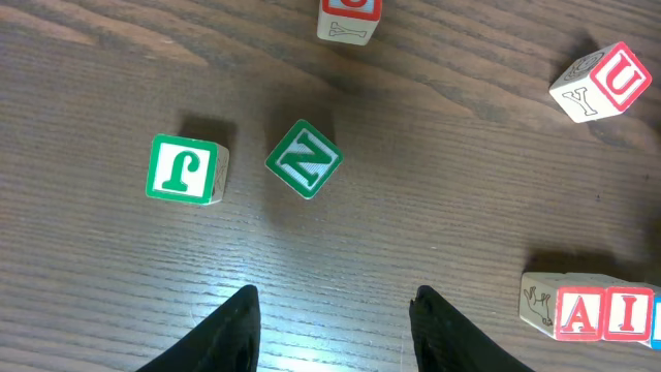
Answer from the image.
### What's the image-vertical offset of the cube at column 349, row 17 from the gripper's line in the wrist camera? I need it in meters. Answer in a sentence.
From the hand camera's perspective, the cube at column 349, row 17 is offset from the gripper centerline by 0.075 m up.

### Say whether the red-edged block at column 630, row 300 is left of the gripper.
No.

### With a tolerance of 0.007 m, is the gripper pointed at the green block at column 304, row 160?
No.

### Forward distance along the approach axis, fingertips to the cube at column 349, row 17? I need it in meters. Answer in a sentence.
Ignoring sideways offset, the cube at column 349, row 17 is ahead of the fingertips along the tool axis by 0.116 m.

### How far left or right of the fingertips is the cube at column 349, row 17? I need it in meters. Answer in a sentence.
The horizontal offset in the image from the tool tip to the cube at column 349, row 17 is 0.009 m to the right.

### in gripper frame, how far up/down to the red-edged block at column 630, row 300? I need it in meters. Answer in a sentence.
The up/down offset of the red-edged block at column 630, row 300 from the tool axis, in the gripper's frame, is 0.068 m down.

